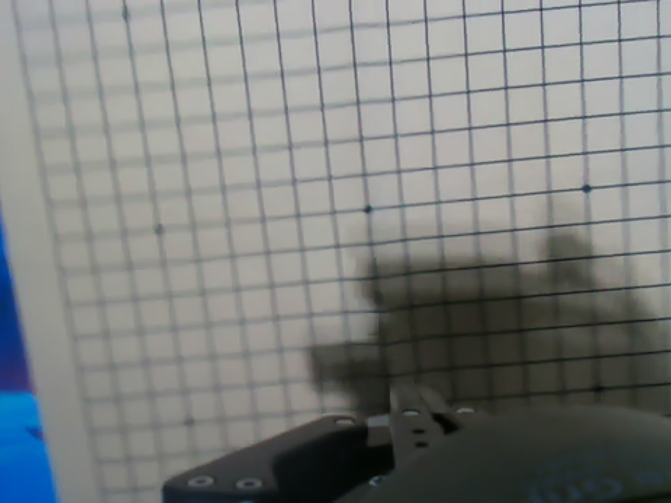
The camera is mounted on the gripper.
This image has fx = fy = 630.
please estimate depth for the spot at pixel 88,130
Approximately 0.410 m.
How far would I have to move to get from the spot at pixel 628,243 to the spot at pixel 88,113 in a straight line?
Approximately 0.362 m.
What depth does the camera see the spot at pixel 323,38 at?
Approximately 0.402 m.
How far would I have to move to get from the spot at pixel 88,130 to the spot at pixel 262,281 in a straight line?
Approximately 0.151 m.
